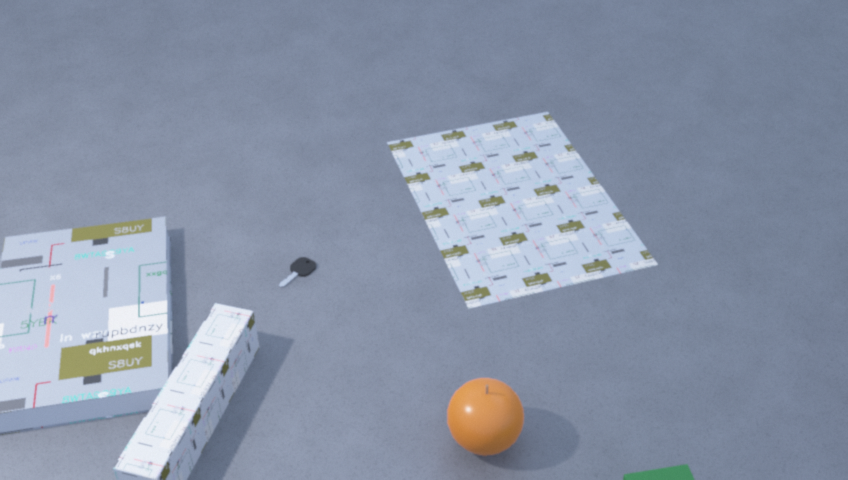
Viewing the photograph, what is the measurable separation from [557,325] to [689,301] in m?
0.140

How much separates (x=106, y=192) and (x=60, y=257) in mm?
146

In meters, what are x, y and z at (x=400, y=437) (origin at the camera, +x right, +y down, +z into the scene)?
(-0.021, 0.174, 0.902)

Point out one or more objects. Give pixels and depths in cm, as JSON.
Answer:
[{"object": "key", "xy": [299, 269], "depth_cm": 106.1}, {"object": "box", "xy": [192, 399], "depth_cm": 87.0}]

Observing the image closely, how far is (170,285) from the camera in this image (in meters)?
1.048

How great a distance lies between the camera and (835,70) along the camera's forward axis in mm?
1350

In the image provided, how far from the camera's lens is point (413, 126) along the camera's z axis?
4.133 feet

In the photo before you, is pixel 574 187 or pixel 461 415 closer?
pixel 461 415

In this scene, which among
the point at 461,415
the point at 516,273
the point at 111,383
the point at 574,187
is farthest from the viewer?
the point at 574,187

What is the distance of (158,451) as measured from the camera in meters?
0.830

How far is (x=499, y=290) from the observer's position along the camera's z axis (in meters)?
1.040

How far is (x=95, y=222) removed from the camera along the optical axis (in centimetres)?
112.6

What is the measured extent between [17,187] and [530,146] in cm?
60.0

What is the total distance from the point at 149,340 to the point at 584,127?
0.593 metres

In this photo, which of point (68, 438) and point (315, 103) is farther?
point (315, 103)

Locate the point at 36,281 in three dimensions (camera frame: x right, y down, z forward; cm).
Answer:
(-38.4, 4.1, 101.3)

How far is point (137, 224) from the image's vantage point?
3.534ft

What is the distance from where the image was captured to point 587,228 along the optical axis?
111.2 cm
